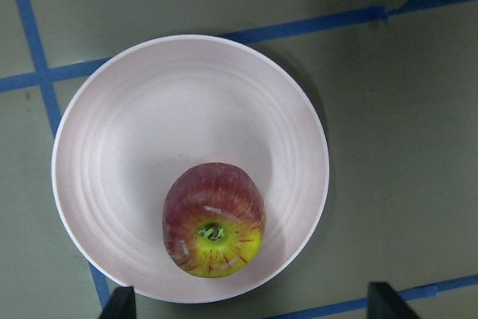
What distance is the apple at (213, 215) from the camera at in cm? Round it. Answer in JSON.
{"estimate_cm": 23}
Identify whether the end effector should move up or down in the wrist image to point at the apple at (213, 215). Answer in JSON.
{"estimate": "up"}
Relative to my gripper, is the apple at (213, 215) on the left or the right? Answer in JSON.
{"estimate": "left"}
